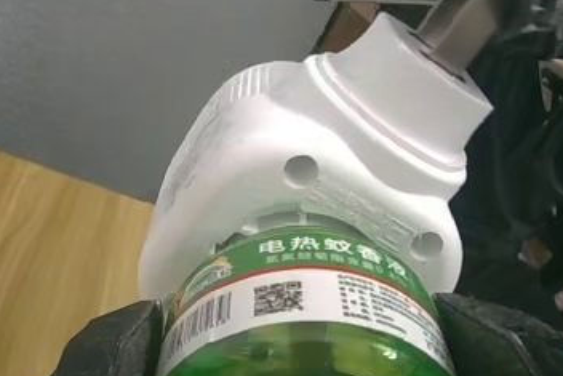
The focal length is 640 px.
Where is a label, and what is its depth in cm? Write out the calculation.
Pixel: (299, 274)
Opposite edges: (173, 304), (429, 299)
Apparent size = √((429 − 173)² + (304 − 299)²) = 256 px
Actual size ≈ 3.6 cm
Depth = focal length × actual size ÷ apparent size = 640 × 3.6 ÷ 256 = 9.0 cm
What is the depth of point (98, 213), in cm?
50.7
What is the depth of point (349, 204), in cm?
10.0
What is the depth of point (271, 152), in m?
0.10
